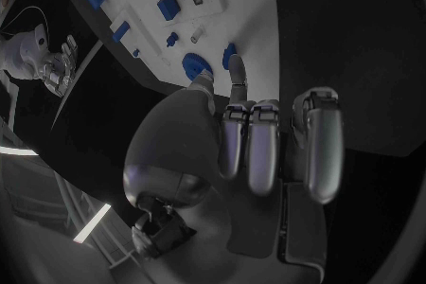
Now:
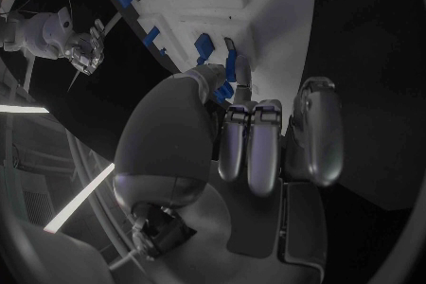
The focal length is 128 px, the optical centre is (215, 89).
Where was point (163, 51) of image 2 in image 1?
[136, 54]
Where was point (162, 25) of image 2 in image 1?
[131, 16]
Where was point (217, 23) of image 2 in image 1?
out of view
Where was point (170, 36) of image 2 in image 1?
[141, 28]
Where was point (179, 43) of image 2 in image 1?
[150, 34]
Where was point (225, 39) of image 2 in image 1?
out of view
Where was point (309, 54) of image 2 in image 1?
out of view
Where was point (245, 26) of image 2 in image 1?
out of view
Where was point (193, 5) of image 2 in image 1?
out of view
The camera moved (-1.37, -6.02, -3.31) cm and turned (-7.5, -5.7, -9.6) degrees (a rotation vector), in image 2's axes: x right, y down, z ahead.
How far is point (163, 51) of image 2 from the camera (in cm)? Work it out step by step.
Same point in image 1: (136, 54)
Lens distortion: too large to triangulate
Depth ≈ 31.9 cm
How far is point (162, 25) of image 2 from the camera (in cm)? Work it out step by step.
Same point in image 1: (131, 16)
Lens distortion: too large to triangulate
Depth ≈ 22.4 cm
